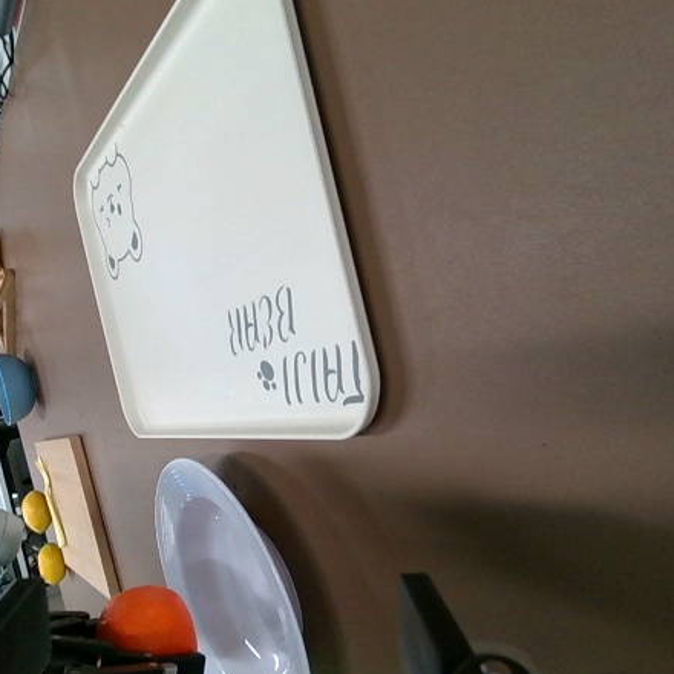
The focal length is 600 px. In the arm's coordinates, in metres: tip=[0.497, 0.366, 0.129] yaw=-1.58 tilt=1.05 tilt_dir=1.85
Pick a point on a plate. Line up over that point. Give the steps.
Plate: at (247, 611)
Spot straight below the gripper: (518, 457)
Gap right in the image ≈ -0.187 m
Gap up in the image ≈ -0.217 m
Image right, in the arm's axes = (cos(yaw), sin(yaw)) = (cos(-1.58), sin(-1.58)) = (-0.009, -1.000)
Image up, in the arm's axes = (-sin(yaw), cos(yaw)) = (1.000, -0.009)
Move = gap right * image right + gap up * image up = -0.187 * (-0.009, -1.000) + (-0.217) * (1.000, -0.009) = (-0.215, 0.189) m
Target = tip + move = (0.497, 0.366) + (-0.215, 0.189) = (0.282, 0.555) m
Distance to move = sqrt((-0.215)^2 + 0.189^2) = 0.286 m
Lined up before the move (within 0.02 m)? 0.286 >= 0.02, so no
